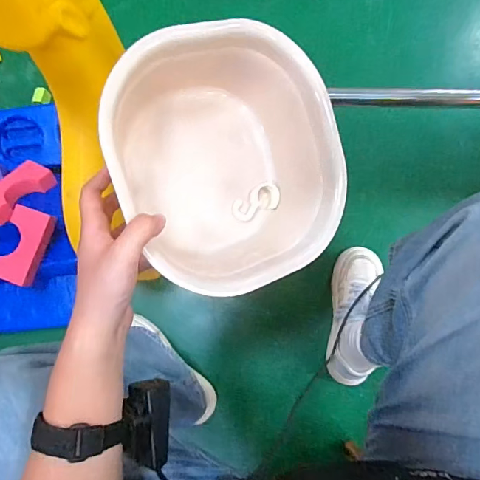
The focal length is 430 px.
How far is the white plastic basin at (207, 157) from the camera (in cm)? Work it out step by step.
Endpoints: (221, 20), (221, 296)
Physical size ≈ 28.7 cm
Apparent size = 296 - 20 = 276 px
Distance = focal length · physical size / apparent size = 430 · 28.7 / 276 = 44.7 cm
